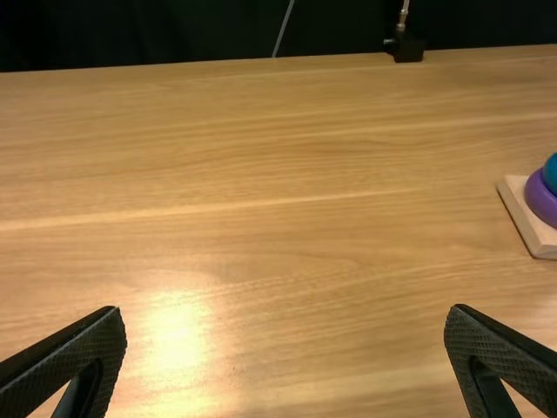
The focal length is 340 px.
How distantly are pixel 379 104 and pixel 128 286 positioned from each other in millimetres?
367

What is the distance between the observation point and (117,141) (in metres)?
0.39

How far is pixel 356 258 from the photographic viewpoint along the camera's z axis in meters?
0.27

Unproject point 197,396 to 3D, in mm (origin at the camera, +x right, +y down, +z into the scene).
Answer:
(-48, 109, 193)

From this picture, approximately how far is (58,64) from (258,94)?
1.551 ft

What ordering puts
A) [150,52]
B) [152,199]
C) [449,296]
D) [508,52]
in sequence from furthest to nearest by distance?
1. [150,52]
2. [508,52]
3. [152,199]
4. [449,296]

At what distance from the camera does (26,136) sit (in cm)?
39.7

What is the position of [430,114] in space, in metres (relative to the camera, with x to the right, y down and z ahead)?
(0.188, -0.117, 0.427)

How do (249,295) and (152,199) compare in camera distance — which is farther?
(152,199)

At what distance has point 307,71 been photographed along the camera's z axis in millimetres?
524

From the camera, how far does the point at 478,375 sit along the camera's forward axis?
69 mm

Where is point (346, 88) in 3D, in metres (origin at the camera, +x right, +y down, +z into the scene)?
(0.093, -0.169, 0.483)

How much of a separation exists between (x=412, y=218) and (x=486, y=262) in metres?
0.07

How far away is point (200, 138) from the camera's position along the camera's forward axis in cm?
39.1

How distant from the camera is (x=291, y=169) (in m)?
0.35

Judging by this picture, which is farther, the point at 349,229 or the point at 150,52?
the point at 150,52

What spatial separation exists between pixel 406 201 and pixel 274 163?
136 mm

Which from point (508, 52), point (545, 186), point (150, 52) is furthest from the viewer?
point (150, 52)

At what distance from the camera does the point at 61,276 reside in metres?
0.25

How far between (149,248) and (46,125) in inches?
10.50

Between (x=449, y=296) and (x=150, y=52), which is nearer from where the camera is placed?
(x=449, y=296)

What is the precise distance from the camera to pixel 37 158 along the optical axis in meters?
0.36

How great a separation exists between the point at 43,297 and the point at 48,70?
1.483 feet
